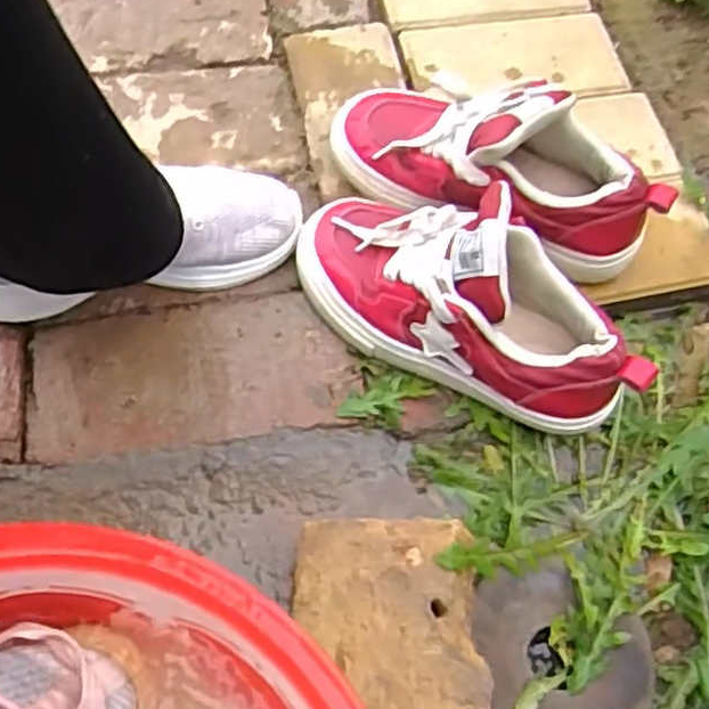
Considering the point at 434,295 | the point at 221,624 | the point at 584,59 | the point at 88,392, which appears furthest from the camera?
the point at 584,59

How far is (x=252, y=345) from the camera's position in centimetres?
57.0

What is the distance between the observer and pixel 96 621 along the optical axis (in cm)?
43.8

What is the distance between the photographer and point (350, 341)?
563 millimetres

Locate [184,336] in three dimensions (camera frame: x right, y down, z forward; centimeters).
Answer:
(-12.4, -1.3, 57.1)

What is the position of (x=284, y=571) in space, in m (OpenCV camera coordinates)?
(-0.045, 0.141, 0.510)

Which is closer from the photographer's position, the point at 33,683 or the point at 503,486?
the point at 33,683

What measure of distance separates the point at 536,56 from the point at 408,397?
1.140 feet

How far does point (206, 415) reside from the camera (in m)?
0.542

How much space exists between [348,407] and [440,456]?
2.86 inches

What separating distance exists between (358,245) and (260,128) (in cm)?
16.8

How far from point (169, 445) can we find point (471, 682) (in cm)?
24.5

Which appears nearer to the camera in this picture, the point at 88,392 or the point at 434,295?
the point at 434,295

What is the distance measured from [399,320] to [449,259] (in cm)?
6.1

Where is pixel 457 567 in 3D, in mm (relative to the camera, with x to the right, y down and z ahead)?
(59, 122, 453)

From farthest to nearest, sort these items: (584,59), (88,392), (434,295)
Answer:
(584,59) > (88,392) > (434,295)

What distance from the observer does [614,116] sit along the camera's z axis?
2.180 feet

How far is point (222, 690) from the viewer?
41.6 cm

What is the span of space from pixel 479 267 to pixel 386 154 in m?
0.153

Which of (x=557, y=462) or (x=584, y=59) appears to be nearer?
(x=557, y=462)

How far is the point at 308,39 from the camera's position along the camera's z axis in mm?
683

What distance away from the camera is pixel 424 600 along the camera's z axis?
1.470ft

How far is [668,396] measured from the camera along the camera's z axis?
570mm
